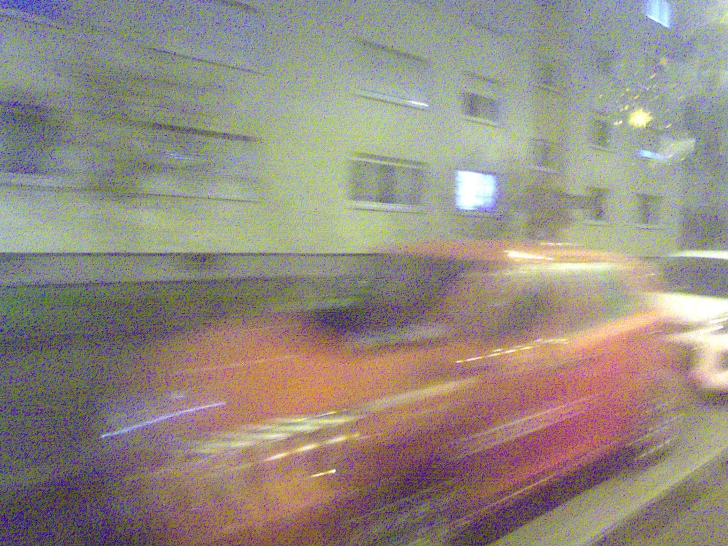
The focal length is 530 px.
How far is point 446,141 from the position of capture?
49.1ft

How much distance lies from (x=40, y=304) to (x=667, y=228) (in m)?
23.1

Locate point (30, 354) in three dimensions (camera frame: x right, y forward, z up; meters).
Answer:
(-3.47, 5.84, -0.82)

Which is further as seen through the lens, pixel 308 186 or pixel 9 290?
pixel 308 186

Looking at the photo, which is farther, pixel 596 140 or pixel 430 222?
pixel 596 140

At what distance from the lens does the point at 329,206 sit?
42.8ft

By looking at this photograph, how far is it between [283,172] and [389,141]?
3201 mm

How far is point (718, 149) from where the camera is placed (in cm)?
3094

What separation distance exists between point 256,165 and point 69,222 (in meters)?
3.88

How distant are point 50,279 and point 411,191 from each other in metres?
8.99

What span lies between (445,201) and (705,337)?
10379mm

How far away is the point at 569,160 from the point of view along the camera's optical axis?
18.2m

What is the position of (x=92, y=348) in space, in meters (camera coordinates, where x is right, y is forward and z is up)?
(-3.02, 6.19, -0.81)

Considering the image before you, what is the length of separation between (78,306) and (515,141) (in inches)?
523

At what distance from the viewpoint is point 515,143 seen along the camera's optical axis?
54.5ft

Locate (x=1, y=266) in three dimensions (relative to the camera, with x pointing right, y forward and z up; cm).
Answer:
(-638, 982, 12)

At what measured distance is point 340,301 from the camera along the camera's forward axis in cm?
349

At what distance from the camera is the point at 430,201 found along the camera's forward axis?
1484cm

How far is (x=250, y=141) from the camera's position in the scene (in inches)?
474

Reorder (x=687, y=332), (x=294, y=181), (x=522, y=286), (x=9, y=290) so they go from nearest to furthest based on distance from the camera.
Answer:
1. (x=522, y=286)
2. (x=687, y=332)
3. (x=9, y=290)
4. (x=294, y=181)

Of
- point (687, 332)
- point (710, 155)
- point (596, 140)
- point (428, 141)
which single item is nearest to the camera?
point (687, 332)

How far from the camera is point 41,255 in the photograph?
10.00 m

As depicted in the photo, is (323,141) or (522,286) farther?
(323,141)
